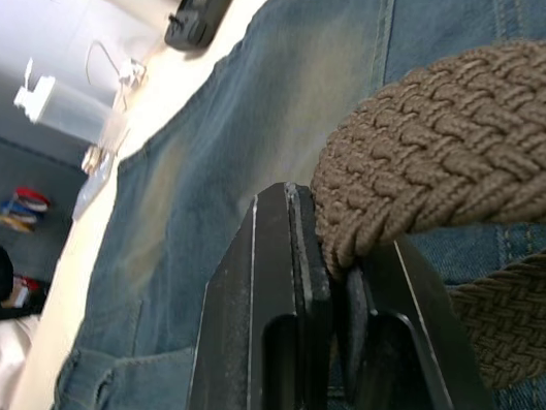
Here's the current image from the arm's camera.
I want the one farther from the camera, the braided belt seen at (456, 163) or the spot at (209, 128).
=> spot at (209, 128)
I want the one farther from the camera, the spot at (189, 0) or the spot at (241, 19).
=> spot at (189, 0)
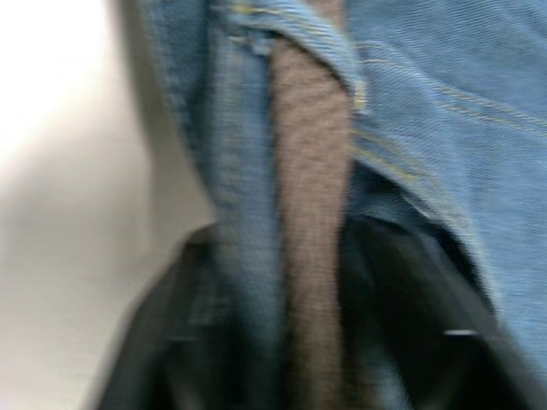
I want the one farther from the camera, the spot at (427, 103) or the belt seen at (313, 170).
=> spot at (427, 103)
I want the one farther from the camera, the spot at (376, 80) or the spot at (243, 18).
=> spot at (376, 80)
